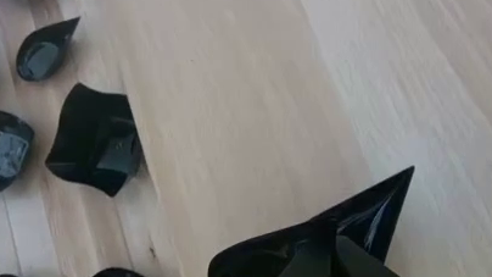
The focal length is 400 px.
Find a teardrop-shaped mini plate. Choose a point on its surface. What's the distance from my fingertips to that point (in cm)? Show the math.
Where the fingertips would meet: at (328, 251), depth ≈ 10.9 cm
Teardrop-shaped mini plate: at (45, 43), depth ≈ 39.4 cm
Ahead = object depth - fingertip depth = 39.4 - 10.9 = 28.5 cm
Right of the fingertips ≈ -25.7 cm
Down from the fingertips ≈ -16.0 cm
Straight-line distance = √(ahead² + right² + down²) = √(28.5² + (-25.7)² + (-16.0)²) = 41.6 cm
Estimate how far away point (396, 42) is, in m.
0.186
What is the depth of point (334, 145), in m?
0.188
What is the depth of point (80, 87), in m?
0.362
